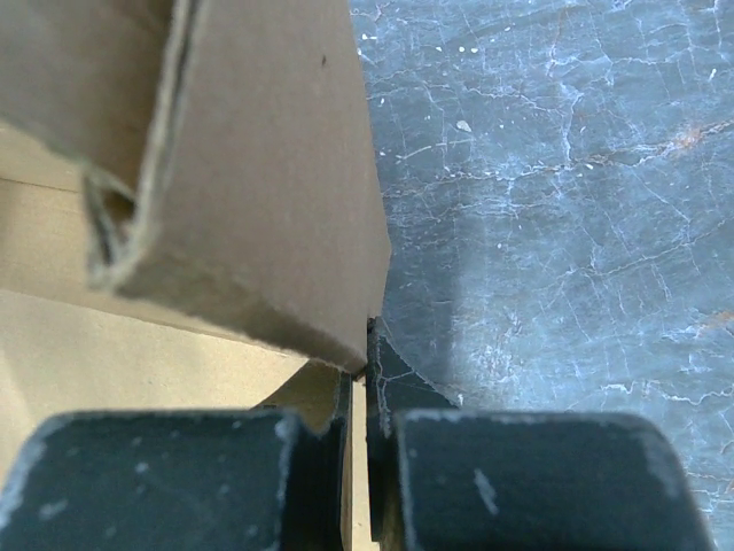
How far does the camera sit from the surface at <687, 290>?
A: 40 cm
B: 24 cm
C: 15 cm
D: 67 cm
B: 24 cm
Is the surface at <250, 416> out past 2 cm from the camera?
A: No
B: Yes
B: Yes
How far apart are the surface at <250, 416> and the surface at <326, 396> in real space, point to point?
A: 9 cm
B: 5 cm
C: 17 cm
B: 5 cm
Need depth of the surface at <498, 198> from the camera.
A: 56 cm
B: 26 cm
C: 12 cm
B: 26 cm
Need to know the nearer one: the surface at <326, 396> or the surface at <493, 76>.
A: the surface at <493, 76>
B: the surface at <326, 396>
B: the surface at <326, 396>
Is the separation between the surface at <134, 328> and the camera under 30 cm?
A: No
B: Yes
B: Yes
